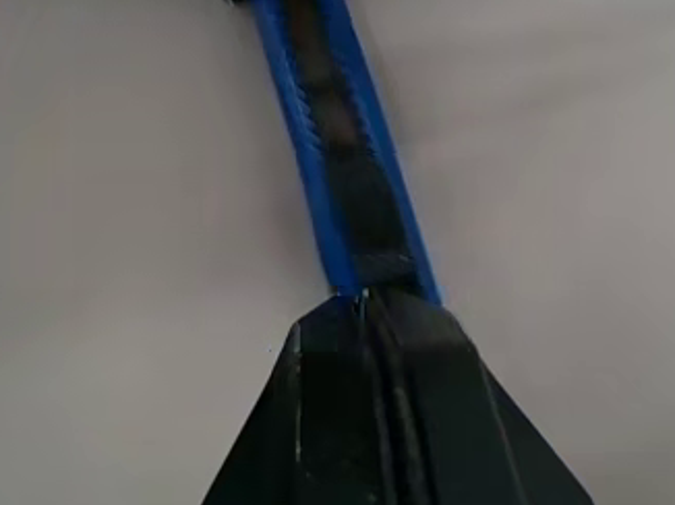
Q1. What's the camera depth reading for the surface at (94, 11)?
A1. 13.6 cm

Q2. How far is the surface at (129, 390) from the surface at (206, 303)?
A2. 1.6 cm

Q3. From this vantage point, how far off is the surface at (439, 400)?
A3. 6.7 cm

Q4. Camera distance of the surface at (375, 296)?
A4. 8.5 cm

